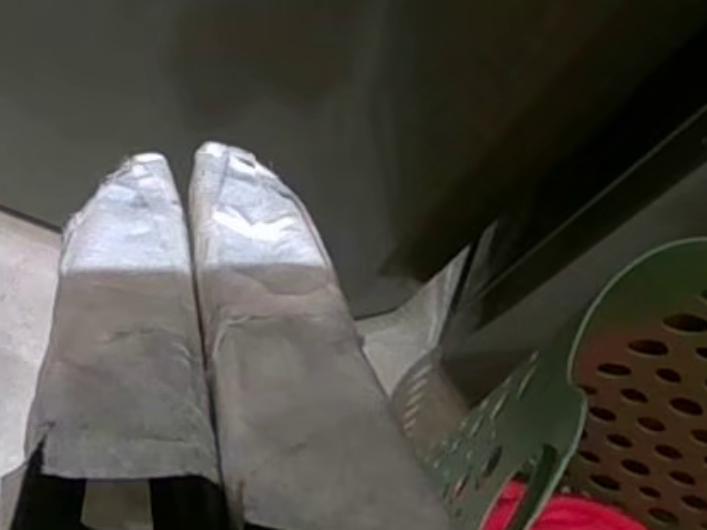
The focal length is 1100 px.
Q1. Camera distance of the surface at column 632, row 271?
1: 15.4cm 2: 49.8cm 3: 22.7cm 4: 33.7cm
A1. 2: 49.8cm

Q2. Between the surface at column 489, row 103 and the surface at column 12, row 196, which is at greater depth?
1: the surface at column 489, row 103 2: the surface at column 12, row 196
A2. 2: the surface at column 12, row 196

Q3. Please tell me the depth of the washer at column 55, row 5 as seen from the camera.
1: 34.4cm 2: 49.1cm
A3. 2: 49.1cm

Q4. How far does the camera sit from the surface at column 634, row 70?
1: 47.0cm 2: 100.5cm
A4. 1: 47.0cm

Q5. How far would I have to move to get from the surface at column 632, row 271 to the washer at column 55, row 5 in a straight line?
1: 27.9cm 2: 40.5cm 3: 58.9cm
A5. 1: 27.9cm

Q6. Camera distance of the surface at column 256, row 33?
1: 48.1cm 2: 127.3cm 3: 78.2cm
A6. 1: 48.1cm

